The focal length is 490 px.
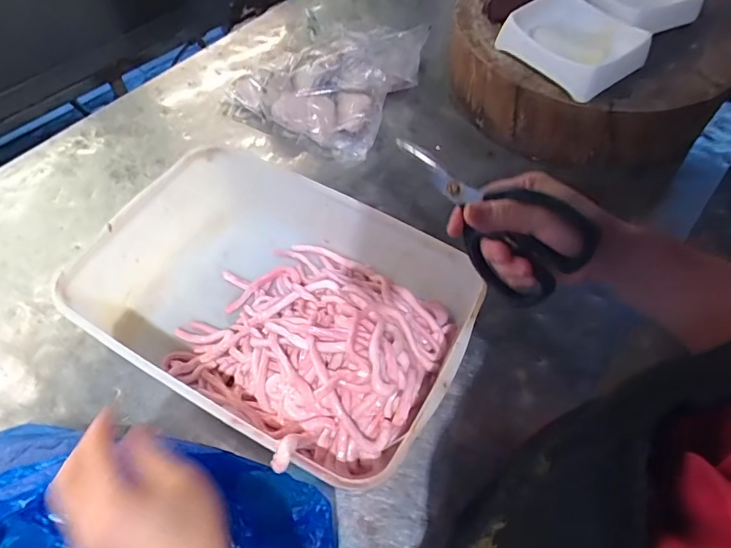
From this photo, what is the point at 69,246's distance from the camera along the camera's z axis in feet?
2.014

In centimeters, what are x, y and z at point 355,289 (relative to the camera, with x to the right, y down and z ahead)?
(-1.0, 1.7, 53.0)

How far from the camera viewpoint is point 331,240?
59.4 cm

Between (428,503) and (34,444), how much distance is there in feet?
1.232

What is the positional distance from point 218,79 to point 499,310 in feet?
1.841

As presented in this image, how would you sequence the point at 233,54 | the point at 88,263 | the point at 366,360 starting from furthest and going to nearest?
the point at 233,54 → the point at 88,263 → the point at 366,360

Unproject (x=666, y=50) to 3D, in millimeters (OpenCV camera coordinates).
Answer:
(394, -293, 660)

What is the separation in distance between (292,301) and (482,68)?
40.0 cm

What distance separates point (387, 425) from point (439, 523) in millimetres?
109

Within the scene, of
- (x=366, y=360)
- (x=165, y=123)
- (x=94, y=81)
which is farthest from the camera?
(x=94, y=81)

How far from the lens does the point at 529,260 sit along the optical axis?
1.245 feet

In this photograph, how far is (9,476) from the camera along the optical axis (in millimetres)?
407

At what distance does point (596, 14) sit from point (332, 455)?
627mm

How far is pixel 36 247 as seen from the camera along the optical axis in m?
0.608

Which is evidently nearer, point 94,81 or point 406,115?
point 406,115

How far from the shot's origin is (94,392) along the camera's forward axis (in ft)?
1.685

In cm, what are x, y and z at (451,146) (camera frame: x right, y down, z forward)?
(12.3, -18.2, 71.3)

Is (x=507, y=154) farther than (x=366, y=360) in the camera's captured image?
Yes

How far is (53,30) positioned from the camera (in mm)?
1204

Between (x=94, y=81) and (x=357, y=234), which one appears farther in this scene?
(x=94, y=81)

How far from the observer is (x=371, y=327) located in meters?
0.468

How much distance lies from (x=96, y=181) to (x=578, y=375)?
0.661m

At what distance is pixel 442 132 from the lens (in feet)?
2.331
